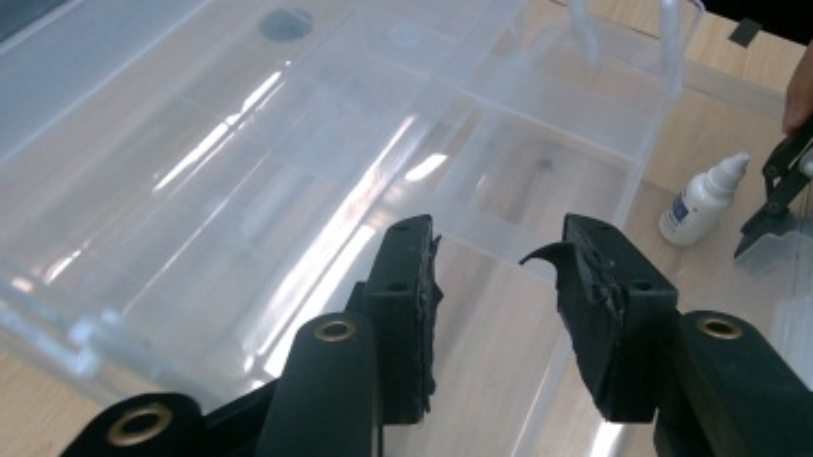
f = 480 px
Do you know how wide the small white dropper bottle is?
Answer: About 2.8 centimeters across.
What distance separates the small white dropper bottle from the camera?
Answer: Looks like 31.1 centimeters.
